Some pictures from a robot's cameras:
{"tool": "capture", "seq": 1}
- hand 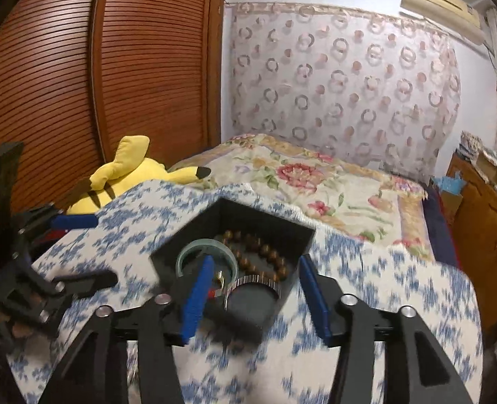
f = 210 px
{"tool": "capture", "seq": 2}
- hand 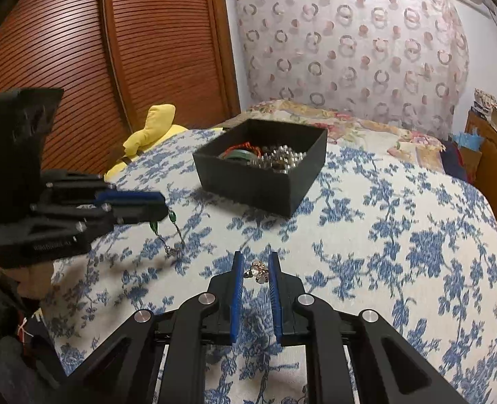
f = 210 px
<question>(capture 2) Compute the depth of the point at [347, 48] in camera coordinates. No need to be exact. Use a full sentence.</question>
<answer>The photo places the point at [347, 48] at a depth of 135 cm.</answer>
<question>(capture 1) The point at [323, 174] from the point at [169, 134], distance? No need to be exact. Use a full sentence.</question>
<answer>The real-world distance between the point at [323, 174] and the point at [169, 134] is approximately 87 cm.</answer>
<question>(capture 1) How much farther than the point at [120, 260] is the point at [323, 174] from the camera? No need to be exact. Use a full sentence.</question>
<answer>Compared with the point at [120, 260], the point at [323, 174] is farther from the lens by 84 cm.</answer>
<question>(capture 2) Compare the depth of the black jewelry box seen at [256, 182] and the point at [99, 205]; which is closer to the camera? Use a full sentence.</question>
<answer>The black jewelry box seen at [256, 182] and the point at [99, 205] differ in depth, and the closer of them is the point at [99, 205].</answer>
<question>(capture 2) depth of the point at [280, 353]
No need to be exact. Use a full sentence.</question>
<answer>The distance from the camera to the point at [280, 353] is 12 cm.</answer>
